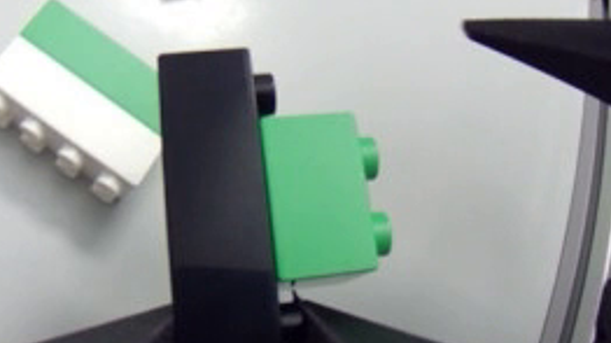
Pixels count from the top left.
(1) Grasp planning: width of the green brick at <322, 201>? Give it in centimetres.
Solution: 2 centimetres
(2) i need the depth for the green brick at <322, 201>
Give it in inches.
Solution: 4 inches
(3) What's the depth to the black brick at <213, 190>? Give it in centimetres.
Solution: 11 centimetres
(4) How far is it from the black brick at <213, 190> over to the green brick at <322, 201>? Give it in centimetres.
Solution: 2 centimetres
